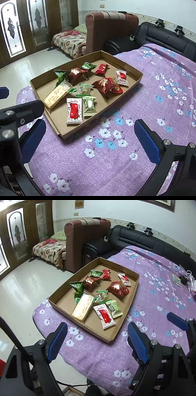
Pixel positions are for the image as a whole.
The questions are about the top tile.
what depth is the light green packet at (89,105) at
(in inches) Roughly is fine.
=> Roughly 10 inches.
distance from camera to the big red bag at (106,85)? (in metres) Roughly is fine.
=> Roughly 0.28 metres.
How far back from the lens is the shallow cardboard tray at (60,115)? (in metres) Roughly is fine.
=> Roughly 0.25 metres.
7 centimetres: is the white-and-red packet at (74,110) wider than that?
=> No.
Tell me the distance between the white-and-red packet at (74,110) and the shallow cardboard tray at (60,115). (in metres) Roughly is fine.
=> Roughly 0.04 metres.
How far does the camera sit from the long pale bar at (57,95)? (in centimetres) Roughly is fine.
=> Roughly 26 centimetres.
